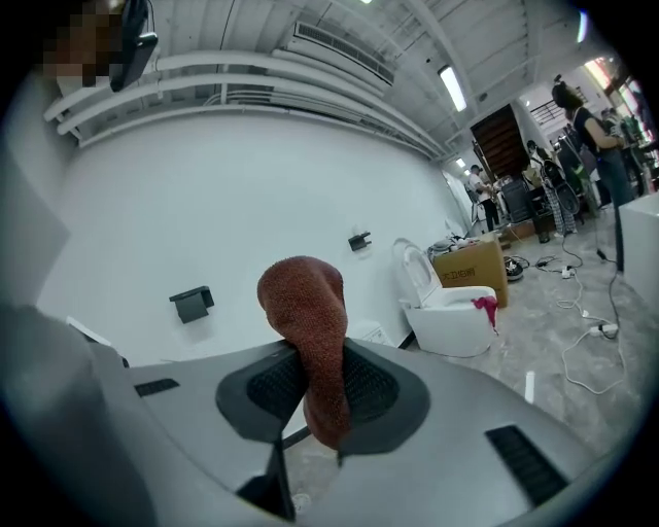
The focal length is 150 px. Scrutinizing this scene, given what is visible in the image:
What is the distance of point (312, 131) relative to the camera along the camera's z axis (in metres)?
1.321

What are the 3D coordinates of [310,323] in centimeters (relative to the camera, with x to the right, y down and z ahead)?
(-1.0, 3.6, 8.6)

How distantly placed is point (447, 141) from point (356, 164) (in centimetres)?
321.6

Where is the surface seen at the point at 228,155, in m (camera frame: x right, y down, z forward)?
(-0.701, -0.741, 0.850)

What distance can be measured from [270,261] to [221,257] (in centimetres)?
26.4

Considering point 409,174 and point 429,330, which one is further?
point 409,174

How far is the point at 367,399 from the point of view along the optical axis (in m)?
0.068

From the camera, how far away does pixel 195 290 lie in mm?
551

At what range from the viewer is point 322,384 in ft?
0.267

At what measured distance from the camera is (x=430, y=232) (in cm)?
194.9

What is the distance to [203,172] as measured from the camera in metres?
0.748

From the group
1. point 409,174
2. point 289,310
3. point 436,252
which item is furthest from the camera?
point 409,174

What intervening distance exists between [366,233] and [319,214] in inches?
14.96

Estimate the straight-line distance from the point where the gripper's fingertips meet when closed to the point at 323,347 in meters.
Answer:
0.025

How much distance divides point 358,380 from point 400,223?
1.771m

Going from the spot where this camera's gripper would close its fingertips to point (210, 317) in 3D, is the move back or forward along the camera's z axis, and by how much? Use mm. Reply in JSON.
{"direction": "forward", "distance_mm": 527}

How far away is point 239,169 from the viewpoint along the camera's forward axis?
87.3cm

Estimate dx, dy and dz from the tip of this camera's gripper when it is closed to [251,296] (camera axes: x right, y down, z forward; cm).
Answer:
(-39.8, 13.4, 65.5)

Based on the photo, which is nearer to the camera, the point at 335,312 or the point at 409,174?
the point at 335,312

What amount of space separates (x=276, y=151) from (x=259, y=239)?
0.770 m

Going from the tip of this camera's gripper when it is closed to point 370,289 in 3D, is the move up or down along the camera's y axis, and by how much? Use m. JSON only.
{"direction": "down", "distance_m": 0.165}

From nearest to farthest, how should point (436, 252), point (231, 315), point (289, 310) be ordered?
1. point (289, 310)
2. point (231, 315)
3. point (436, 252)

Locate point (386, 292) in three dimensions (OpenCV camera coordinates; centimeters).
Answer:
(48.9, 26.2, 124.6)

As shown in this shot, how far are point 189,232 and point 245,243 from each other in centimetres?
31.8

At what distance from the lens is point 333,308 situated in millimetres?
91

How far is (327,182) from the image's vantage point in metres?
1.222

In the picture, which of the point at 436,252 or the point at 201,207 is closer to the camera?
the point at 201,207
